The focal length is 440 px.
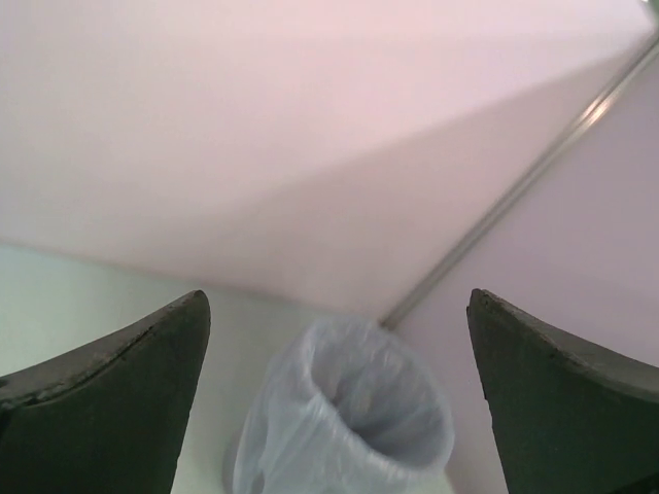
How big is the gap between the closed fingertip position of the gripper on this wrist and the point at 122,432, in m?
0.076

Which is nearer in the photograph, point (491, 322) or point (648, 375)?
point (648, 375)

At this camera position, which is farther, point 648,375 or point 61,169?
point 61,169

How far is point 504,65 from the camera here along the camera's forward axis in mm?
809

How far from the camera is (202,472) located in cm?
66.1

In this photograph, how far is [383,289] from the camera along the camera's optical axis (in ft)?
3.847

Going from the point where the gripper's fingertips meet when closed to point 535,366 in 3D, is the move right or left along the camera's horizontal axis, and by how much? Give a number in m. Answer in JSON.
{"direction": "right", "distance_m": 0.043}

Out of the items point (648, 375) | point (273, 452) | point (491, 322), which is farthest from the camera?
point (273, 452)

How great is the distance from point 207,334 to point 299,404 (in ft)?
1.200

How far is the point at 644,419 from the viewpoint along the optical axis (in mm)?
62

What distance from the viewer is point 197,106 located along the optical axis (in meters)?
0.692

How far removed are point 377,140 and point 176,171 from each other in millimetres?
368

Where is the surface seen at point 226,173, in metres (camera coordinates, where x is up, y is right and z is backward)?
(0.130, -0.182, -0.788)

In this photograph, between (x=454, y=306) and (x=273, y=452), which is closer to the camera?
(x=273, y=452)

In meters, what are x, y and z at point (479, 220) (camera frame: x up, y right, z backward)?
(0.066, 0.377, -1.100)

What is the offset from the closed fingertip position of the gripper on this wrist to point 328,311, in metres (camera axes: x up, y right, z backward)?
(-0.150, -0.004, -1.007)

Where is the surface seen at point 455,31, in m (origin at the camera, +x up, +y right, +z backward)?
(0.363, 0.212, -0.734)

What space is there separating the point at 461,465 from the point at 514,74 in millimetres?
849

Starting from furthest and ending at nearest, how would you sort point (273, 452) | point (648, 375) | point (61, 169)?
point (61, 169) > point (273, 452) > point (648, 375)

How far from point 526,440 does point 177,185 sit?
755 millimetres

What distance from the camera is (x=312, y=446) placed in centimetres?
47.7

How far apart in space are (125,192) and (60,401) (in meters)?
0.751

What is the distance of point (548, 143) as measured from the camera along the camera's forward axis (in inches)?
38.93

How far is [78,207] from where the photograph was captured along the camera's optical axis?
0.741 meters

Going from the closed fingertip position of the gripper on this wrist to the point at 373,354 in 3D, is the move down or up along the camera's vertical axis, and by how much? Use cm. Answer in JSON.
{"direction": "down", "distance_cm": 15.0}

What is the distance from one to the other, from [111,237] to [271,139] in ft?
1.100

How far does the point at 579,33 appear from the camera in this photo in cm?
80.9
